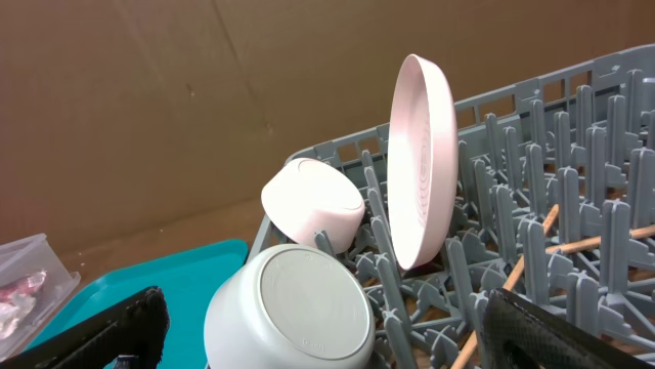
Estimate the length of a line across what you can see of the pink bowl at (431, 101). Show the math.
True size ≈ 15.3 cm
Edge pixels: (422, 58), (422, 263)
Size in pixels = 263 - 58 = 205 px
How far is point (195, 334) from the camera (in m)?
0.369
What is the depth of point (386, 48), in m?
0.530
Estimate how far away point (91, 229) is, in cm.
72.6
